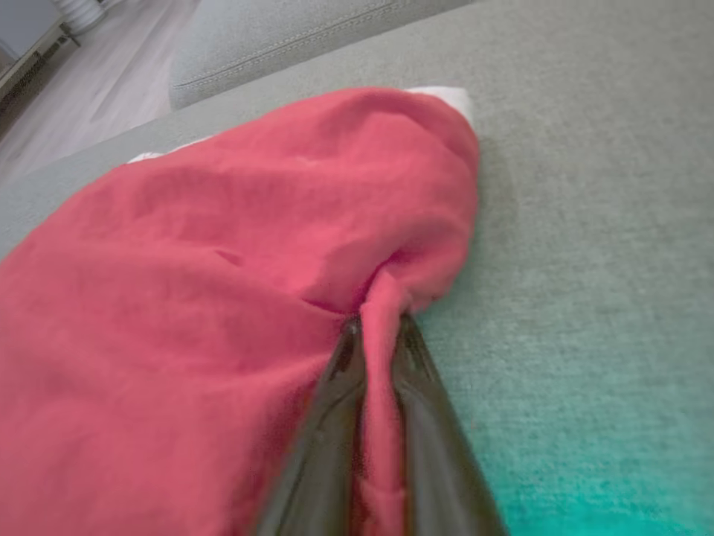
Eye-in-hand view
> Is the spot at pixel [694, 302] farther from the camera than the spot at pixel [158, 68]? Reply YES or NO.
NO
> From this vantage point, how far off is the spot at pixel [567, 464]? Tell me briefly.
Close to 7.4 centimeters.
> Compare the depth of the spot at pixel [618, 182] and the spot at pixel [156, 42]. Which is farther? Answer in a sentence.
I'd go with the spot at pixel [156, 42].
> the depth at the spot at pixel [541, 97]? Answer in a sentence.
That's 14.1 centimeters.
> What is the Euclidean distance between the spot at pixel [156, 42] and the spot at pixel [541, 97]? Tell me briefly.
~221.1 centimeters
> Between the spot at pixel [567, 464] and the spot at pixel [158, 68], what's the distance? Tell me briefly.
Estimated: 195.5 centimeters.
